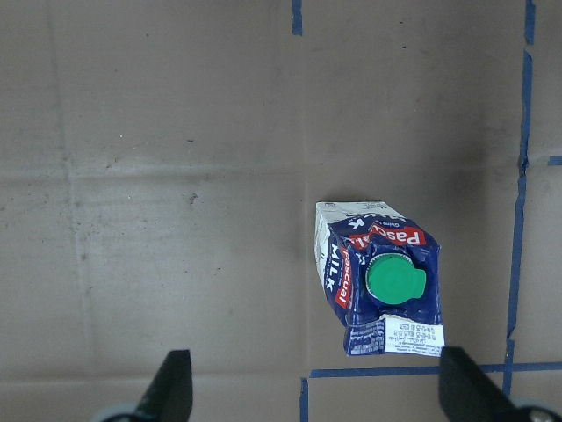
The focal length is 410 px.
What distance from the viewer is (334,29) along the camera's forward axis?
41.5 cm

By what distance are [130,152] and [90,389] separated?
284 mm

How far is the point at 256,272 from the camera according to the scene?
17.94 inches

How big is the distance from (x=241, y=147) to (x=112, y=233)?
0.561 feet

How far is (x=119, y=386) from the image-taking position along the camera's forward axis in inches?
18.76

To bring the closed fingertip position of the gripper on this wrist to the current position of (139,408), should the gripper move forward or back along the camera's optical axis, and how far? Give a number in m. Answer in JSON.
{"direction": "back", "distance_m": 0.048}

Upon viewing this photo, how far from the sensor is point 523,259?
17.95 inches

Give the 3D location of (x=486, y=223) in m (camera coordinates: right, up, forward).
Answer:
(0.222, -0.017, 0.449)

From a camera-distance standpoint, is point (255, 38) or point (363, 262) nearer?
point (363, 262)

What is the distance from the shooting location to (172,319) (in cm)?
46.4

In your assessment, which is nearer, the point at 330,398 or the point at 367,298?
the point at 367,298

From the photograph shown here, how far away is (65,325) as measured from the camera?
18.28 inches

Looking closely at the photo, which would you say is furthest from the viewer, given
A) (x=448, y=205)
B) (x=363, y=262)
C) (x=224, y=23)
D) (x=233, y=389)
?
(x=233, y=389)

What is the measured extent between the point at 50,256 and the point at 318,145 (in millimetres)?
321

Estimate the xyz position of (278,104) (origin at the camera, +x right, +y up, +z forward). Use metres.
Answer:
(-0.008, 0.109, 0.426)

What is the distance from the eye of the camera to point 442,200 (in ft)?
1.457

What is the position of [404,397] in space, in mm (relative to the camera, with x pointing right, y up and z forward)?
(140, -225, 481)

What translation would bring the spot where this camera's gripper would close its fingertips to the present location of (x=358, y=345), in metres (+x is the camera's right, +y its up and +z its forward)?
(0.036, -0.029, 0.103)

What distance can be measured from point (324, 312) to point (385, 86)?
10.10 inches

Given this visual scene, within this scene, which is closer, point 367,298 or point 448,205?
point 367,298

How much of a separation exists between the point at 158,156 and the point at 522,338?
46.1 centimetres

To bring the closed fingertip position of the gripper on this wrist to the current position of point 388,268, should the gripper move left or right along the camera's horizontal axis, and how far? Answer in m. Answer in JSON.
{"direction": "right", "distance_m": 0.054}

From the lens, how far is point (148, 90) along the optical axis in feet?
1.388

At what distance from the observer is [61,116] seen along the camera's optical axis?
1.401ft

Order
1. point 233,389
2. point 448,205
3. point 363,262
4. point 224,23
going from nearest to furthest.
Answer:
point 363,262, point 224,23, point 448,205, point 233,389

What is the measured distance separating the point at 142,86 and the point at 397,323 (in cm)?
33.9

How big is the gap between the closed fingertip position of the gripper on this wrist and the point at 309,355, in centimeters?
33.2
